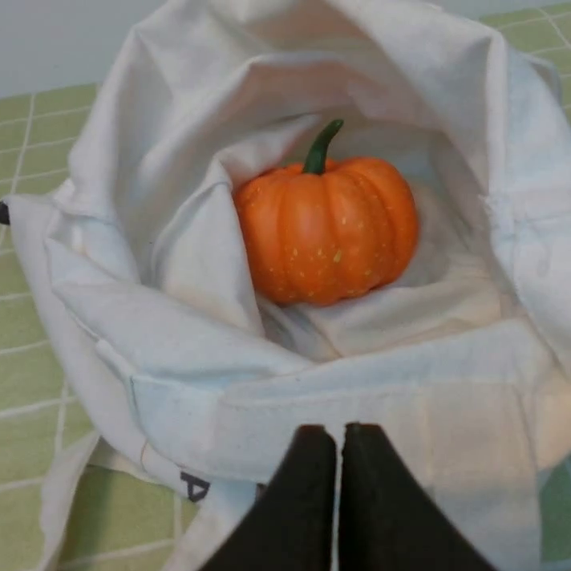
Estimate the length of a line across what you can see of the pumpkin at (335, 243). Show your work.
Actual size ≈ 6.5 cm
Opposite edges: (284, 167), (368, 292)
Size in pixels = √((368 - 284)² + (292 - 167)²) = 151 px
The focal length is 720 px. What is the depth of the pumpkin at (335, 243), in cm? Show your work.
Depth = focal length · actual size / size in pixels = 720 · 6.5 / 151 = 31.0 cm
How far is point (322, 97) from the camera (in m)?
0.31
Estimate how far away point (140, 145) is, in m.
0.28
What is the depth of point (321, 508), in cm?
8.8
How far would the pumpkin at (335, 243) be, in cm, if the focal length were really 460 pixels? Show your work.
Depth = focal length · actual size / size in pixels = 460 · 6.5 / 151 = 19.8 cm
